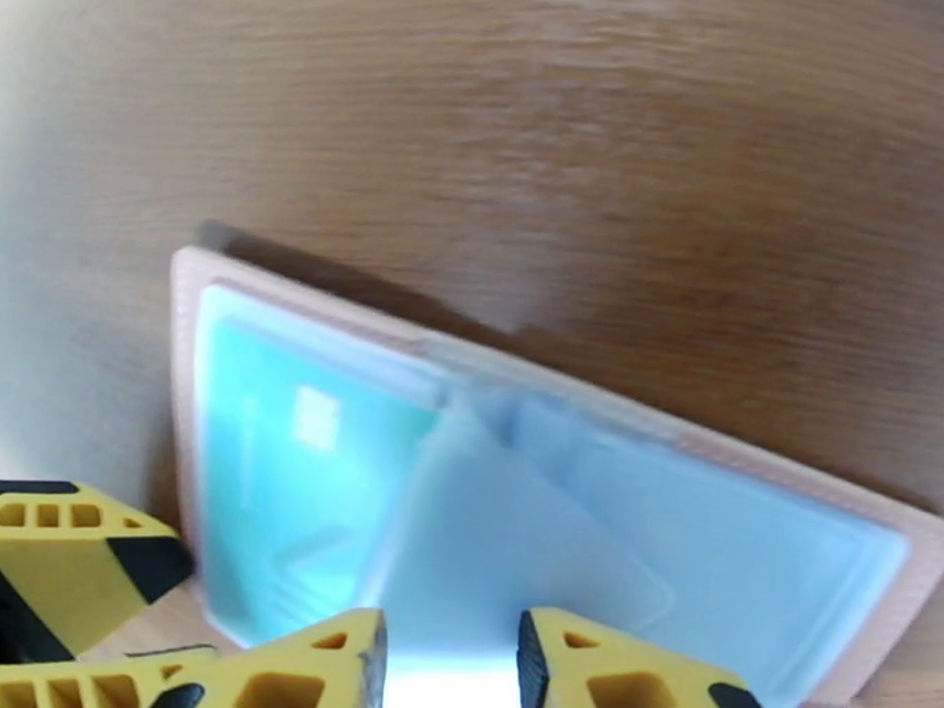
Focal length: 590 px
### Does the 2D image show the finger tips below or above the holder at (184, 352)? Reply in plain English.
The finger tips appear below the holder at (184, 352) in the 2D image.

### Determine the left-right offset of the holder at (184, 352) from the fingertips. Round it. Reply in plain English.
Lining my fingers up with the holder at (184, 352) takes a sideways move of 7 cm left.

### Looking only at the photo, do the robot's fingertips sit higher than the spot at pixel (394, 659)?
Yes.

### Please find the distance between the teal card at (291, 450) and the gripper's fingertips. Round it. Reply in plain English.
Measured at the fingertips, my distance to the teal card at (291, 450) is 5 cm.

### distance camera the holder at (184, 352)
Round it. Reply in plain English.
The scene depth at the holder at (184, 352) is 12 cm.

